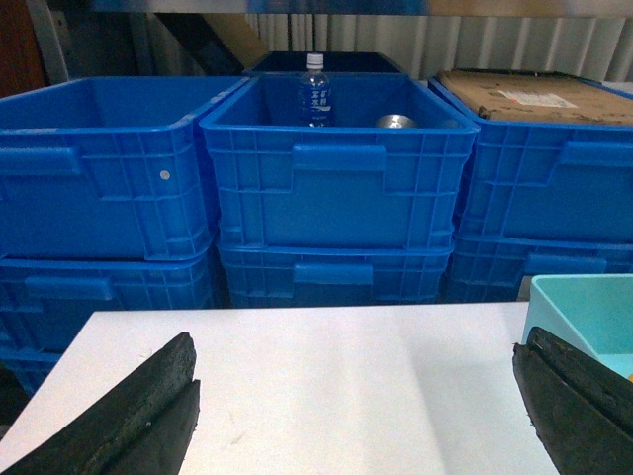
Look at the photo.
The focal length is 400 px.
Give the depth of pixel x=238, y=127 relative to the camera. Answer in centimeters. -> Depth: 44.2 cm.
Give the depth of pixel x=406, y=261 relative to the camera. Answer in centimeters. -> Depth: 52.7 cm.
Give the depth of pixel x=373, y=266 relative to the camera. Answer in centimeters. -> Depth: 53.2 cm.
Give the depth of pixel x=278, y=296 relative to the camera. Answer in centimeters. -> Depth: 56.2 cm.
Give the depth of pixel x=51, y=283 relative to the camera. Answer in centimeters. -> Depth: 49.3 cm.
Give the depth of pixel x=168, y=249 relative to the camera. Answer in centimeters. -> Depth: 47.7 cm.
